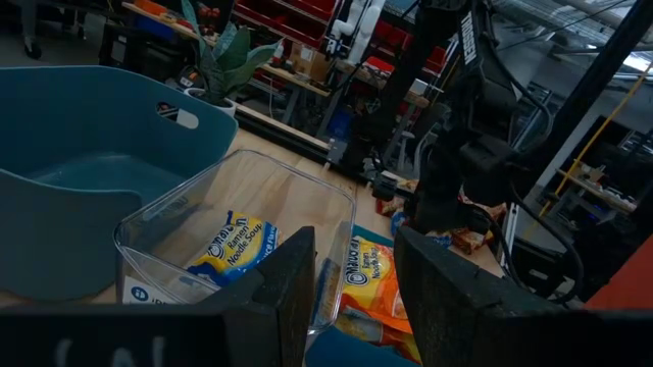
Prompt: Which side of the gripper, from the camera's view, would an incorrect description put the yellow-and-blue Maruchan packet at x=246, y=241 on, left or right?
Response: right

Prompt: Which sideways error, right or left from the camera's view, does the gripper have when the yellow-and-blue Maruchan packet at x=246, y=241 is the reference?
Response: right

